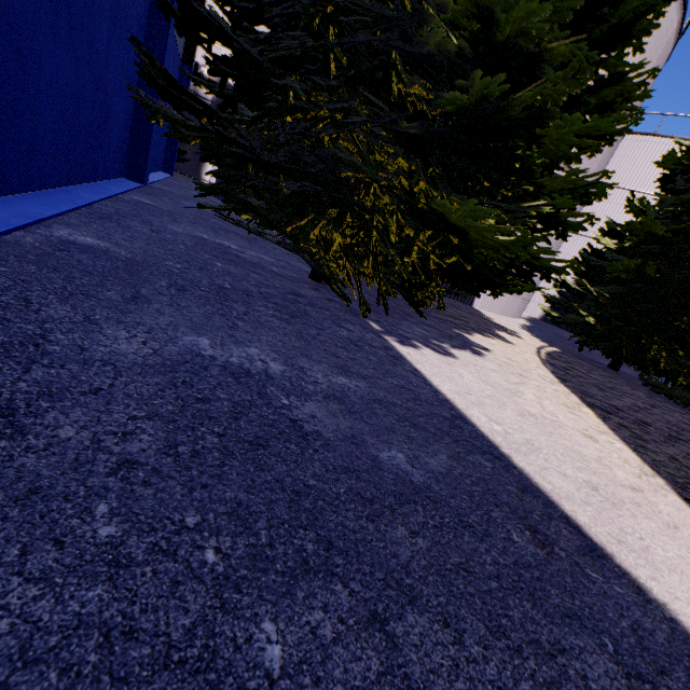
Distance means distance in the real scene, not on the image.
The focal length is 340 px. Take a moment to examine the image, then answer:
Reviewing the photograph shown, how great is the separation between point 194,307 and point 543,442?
11.6 ft

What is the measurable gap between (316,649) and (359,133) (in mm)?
5365

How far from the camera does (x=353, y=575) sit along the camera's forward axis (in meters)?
1.33

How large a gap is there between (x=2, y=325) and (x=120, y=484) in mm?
1375

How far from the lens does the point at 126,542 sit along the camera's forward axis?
1.14 m

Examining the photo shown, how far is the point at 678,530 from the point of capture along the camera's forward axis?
8.78 feet

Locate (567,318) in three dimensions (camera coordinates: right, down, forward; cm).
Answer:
(778, -92, 1206)

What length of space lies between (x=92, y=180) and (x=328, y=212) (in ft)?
17.6

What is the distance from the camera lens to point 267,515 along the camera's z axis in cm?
143

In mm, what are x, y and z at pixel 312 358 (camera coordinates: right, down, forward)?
(-295, 121, 3100)

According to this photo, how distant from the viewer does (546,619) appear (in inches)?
58.1

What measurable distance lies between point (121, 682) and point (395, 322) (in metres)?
5.22

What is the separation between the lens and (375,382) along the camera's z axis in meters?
3.14

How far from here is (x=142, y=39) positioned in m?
8.49

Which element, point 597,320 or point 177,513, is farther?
point 597,320

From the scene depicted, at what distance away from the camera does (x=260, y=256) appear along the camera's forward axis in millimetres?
6754

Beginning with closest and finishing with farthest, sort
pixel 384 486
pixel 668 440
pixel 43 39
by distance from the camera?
pixel 384 486, pixel 43 39, pixel 668 440

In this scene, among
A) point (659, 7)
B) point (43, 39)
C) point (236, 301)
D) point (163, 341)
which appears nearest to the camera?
point (163, 341)

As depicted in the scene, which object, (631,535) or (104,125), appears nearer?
(631,535)

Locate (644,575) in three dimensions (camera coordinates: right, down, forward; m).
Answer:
(1.74, 1.34, 2.01)

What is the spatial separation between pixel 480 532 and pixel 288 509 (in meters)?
1.05

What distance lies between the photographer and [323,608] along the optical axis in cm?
118

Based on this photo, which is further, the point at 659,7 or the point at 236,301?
the point at 659,7
